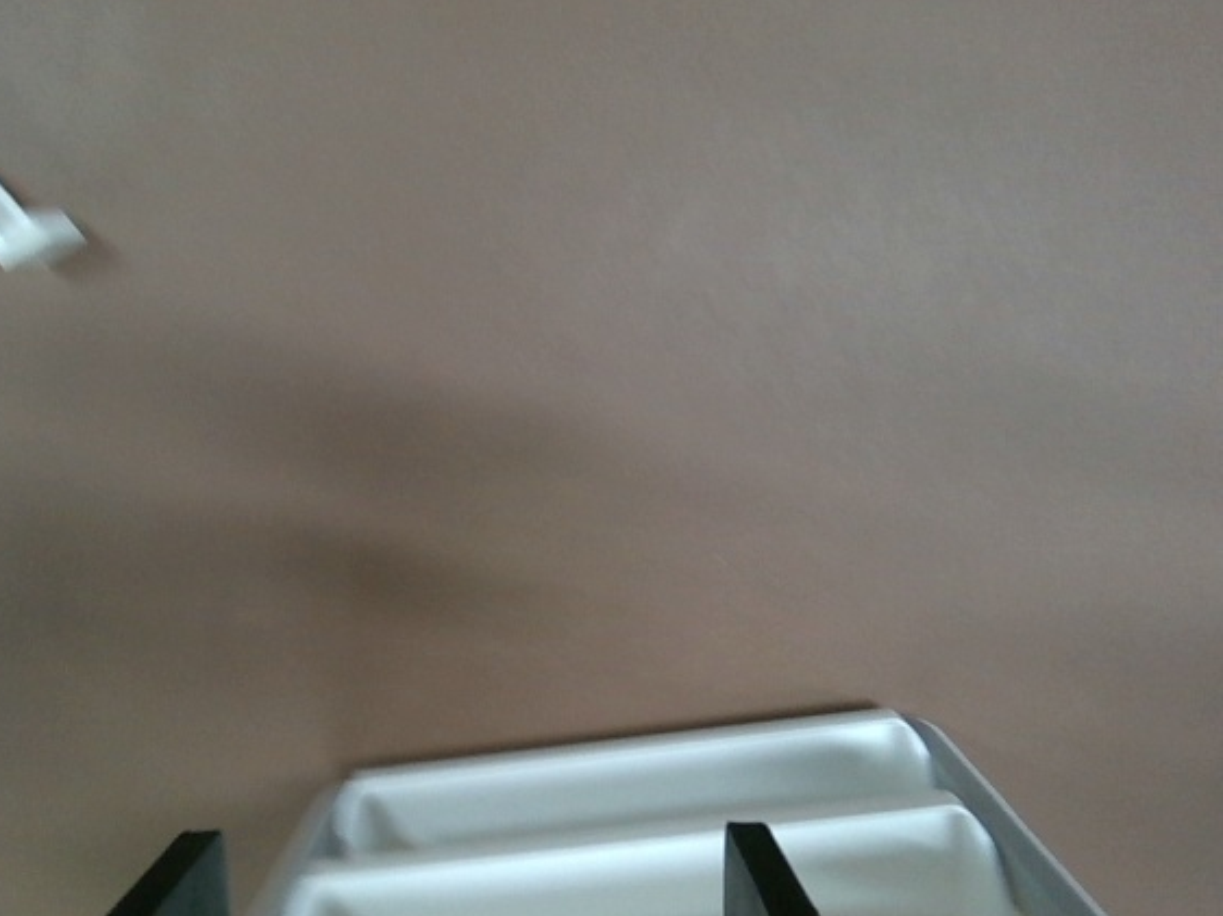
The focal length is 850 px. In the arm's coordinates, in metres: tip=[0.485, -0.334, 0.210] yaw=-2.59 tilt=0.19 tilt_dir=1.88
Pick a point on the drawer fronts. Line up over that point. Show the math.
Drawer fronts: pixel (636, 864)
Spot straight below the gripper: (531, 532)
Offset right in the image ~ 0.041 m
Offset up in the image ~ -0.106 m
Image right, in the arm's axes = (cos(yaw), sin(yaw)) = (cos(-2.59), sin(-2.59)) = (-0.852, -0.524)
Image up, in the arm's axes = (-sin(yaw), cos(yaw)) = (0.524, -0.852)
Move = offset right * image right + offset up * image up = 0.041 * (-0.852, -0.524) + (-0.106) * (0.524, -0.852) = (-0.090, 0.069) m
Target = tip + move = (0.485, -0.334) + (-0.090, 0.069) = (0.395, -0.265) m
Length of the move = sqrt((-0.090)**2 + 0.069**2) = 0.113 m
Lined up before moving (within 0.02 m)? 0.113 >= 0.02, so no
